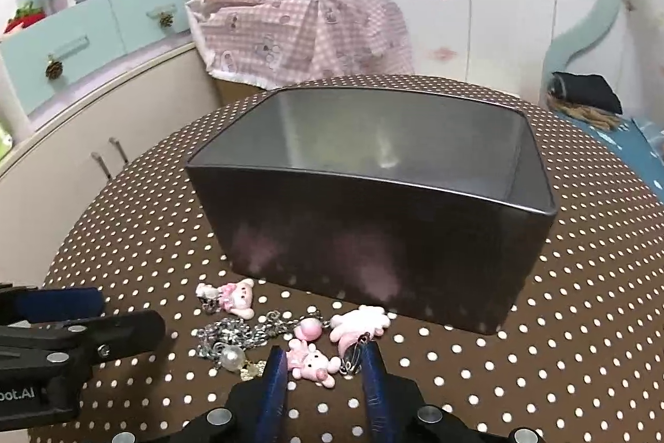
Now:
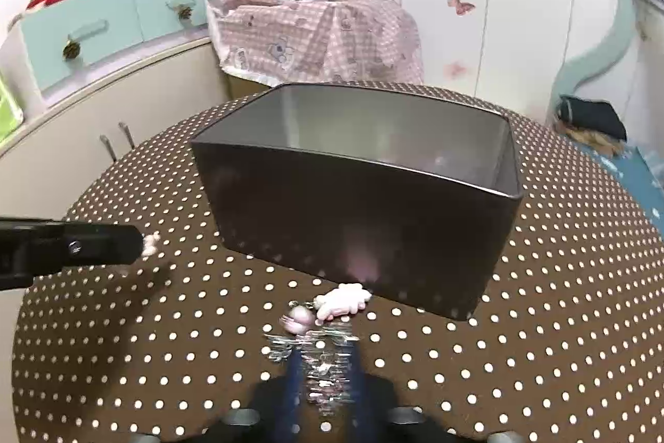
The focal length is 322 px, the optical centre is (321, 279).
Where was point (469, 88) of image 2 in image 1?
[460, 72]
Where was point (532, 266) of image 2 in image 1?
[554, 267]
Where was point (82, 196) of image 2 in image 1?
[78, 222]
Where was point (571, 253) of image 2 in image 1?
[590, 247]
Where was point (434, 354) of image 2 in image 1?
[466, 374]
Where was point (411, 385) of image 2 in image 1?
[446, 409]
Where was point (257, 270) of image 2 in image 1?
[272, 296]
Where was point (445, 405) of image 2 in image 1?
[481, 427]
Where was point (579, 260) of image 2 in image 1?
[598, 254]
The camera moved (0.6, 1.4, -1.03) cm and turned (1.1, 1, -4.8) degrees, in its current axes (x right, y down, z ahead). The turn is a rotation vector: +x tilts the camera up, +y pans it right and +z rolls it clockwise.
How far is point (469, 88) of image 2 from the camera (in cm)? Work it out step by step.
In image 1: (460, 72)
Lens distortion: too large to triangulate
Depth by eye ≈ 123.2 cm
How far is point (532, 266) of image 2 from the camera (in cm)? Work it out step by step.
In image 1: (554, 267)
Lens distortion: too large to triangulate
Depth by eye ≈ 15.7 cm
